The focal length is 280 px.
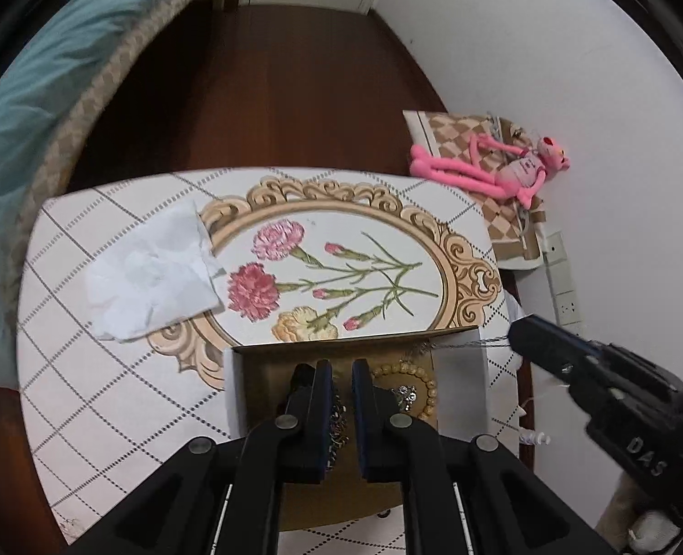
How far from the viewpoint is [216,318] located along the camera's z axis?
0.677 ft

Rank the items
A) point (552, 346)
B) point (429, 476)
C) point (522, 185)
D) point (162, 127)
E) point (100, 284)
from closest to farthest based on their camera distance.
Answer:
point (429, 476) < point (552, 346) < point (100, 284) < point (522, 185) < point (162, 127)

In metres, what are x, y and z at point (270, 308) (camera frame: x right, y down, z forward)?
(-0.057, 0.025, 0.221)

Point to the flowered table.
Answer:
[109,417]

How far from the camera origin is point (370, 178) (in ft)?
0.940

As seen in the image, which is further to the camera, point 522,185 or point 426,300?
point 522,185

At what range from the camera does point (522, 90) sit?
60.5 cm

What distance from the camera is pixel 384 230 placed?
0.891 ft

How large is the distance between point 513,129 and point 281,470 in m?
0.955

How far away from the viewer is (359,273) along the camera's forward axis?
252 mm

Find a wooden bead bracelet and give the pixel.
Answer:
(421, 385)

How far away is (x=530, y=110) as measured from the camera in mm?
605

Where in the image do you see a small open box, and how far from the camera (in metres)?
(460, 371), 0.204 metres

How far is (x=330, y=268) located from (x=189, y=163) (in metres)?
0.720

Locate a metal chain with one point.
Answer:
[337,422]

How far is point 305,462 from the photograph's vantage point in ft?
0.208

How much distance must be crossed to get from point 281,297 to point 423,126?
707 mm

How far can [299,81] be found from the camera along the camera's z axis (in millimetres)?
926

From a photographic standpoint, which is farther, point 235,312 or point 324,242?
point 324,242

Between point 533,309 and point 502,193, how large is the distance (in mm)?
368

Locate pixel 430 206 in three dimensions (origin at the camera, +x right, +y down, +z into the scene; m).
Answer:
(0.101, -0.081, 0.300)

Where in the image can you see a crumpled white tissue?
[150, 276]
